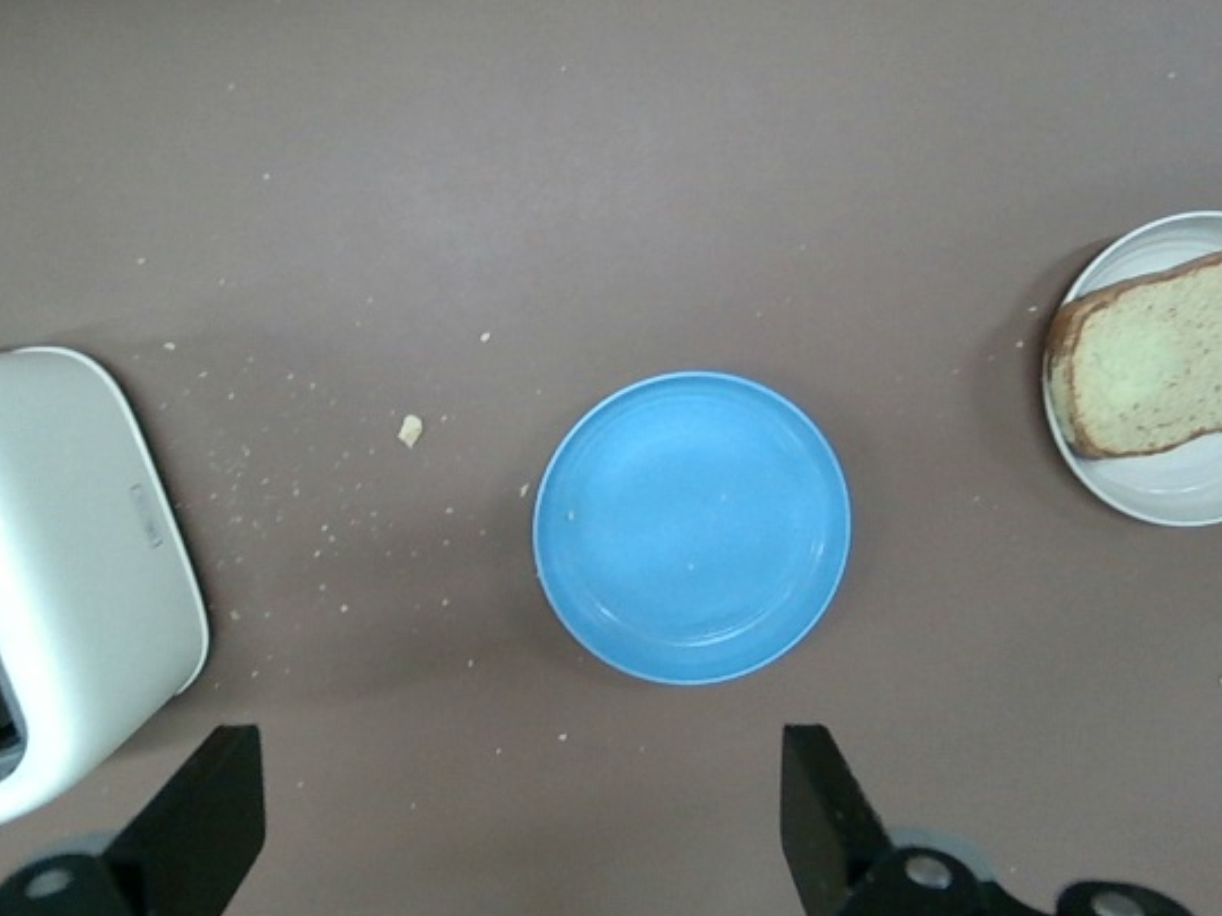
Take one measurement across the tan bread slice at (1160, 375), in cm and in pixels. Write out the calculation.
Physical size ~ 10.8 cm
Edges: (1134, 280), (1180, 443)
Size in the image = sqrt((1180 - 1134)**2 + (443 - 280)**2) = 169 px
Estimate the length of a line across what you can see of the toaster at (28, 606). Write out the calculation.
Physical size ~ 23.0 cm
Edges: (14, 351), (40, 804)
Size in the image = sqrt((40 - 14)**2 + (804 - 351)**2) = 454 px
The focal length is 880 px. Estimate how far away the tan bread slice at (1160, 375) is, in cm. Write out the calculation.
Distance = focal length * physical size / size in the image = 880 * 10.8 / 169 = 56.2 cm
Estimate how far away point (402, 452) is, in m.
0.56
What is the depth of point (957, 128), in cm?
55.1
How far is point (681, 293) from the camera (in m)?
0.55
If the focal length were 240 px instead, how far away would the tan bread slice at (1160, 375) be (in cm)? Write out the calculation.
Distance = focal length * physical size / size in the image = 240 * 10.8 / 169 = 15.3 cm
